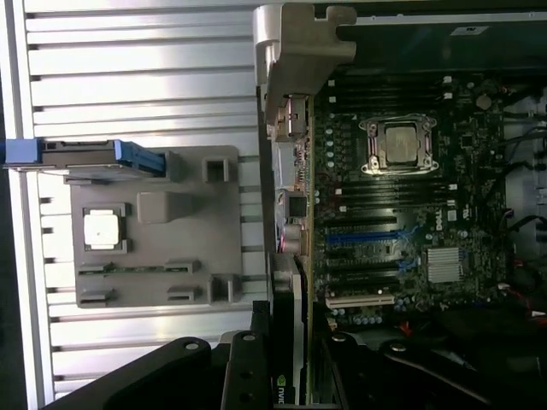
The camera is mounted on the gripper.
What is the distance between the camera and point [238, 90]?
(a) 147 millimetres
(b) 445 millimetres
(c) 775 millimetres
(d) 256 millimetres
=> b
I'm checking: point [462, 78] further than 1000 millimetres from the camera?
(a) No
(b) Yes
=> a
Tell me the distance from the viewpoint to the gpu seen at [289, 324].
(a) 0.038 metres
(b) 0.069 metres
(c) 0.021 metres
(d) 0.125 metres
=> d
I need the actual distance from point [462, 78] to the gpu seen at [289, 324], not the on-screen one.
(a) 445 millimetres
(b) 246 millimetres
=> a
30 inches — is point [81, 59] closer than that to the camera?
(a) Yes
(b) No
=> a
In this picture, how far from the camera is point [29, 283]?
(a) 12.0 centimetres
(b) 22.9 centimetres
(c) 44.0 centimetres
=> c
